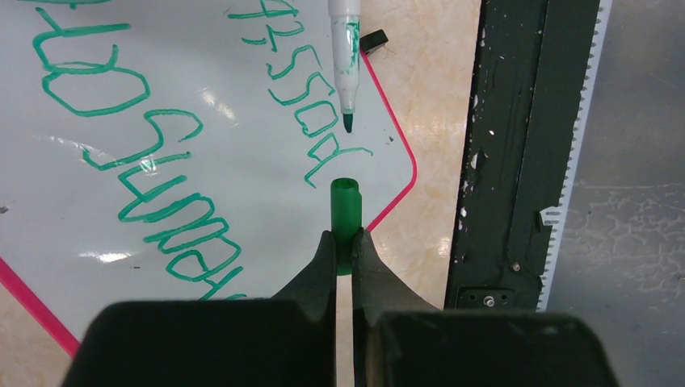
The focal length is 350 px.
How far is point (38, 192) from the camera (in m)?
0.166
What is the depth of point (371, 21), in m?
0.351
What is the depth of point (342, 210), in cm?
13.4
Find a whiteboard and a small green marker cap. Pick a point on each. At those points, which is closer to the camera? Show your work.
Whiteboard: at (177, 145), depth ≈ 21.0 cm
Small green marker cap: at (346, 197), depth ≈ 13.2 cm
Compare the depths: 13.2 < 21.0
Closer: small green marker cap
